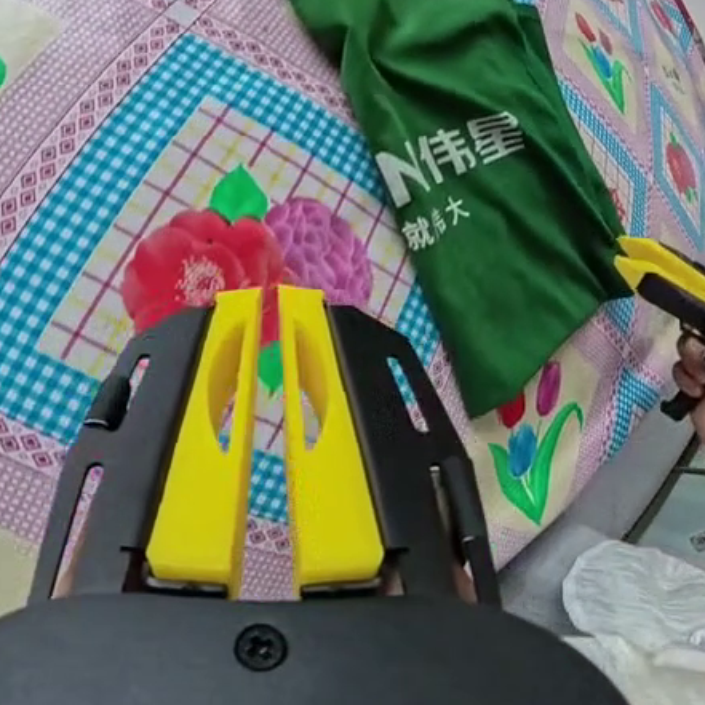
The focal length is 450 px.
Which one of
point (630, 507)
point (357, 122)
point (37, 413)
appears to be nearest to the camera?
point (37, 413)

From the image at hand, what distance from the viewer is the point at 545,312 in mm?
382

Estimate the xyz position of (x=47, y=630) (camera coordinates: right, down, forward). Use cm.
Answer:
(-3.8, 3.8, 4.4)

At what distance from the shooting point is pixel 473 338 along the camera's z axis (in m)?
0.332

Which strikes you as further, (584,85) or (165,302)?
(584,85)

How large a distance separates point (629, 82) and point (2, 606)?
961 millimetres

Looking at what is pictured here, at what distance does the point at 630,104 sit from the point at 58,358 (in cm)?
80.5

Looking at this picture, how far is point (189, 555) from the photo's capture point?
0.064 metres

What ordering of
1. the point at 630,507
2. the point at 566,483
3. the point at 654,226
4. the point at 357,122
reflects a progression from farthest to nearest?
the point at 630,507 > the point at 654,226 > the point at 566,483 > the point at 357,122

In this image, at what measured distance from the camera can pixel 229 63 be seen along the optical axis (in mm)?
245

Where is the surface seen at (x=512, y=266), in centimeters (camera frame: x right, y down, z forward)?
(13.3, -6.8, 35.8)

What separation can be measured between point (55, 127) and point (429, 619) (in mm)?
271

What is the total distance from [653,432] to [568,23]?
2727mm

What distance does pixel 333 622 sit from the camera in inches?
2.09

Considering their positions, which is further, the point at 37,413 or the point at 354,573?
the point at 37,413

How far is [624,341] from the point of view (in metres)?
0.507

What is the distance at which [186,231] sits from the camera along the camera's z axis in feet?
0.759

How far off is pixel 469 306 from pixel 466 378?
0.175 ft

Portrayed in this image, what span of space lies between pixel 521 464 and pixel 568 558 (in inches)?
8.16

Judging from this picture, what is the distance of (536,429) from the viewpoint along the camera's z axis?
1.334 ft

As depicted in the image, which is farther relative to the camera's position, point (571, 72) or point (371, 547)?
point (571, 72)

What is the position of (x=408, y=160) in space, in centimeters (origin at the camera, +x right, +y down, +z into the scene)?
(4.1, -12.9, 29.0)

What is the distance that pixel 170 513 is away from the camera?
0.068m
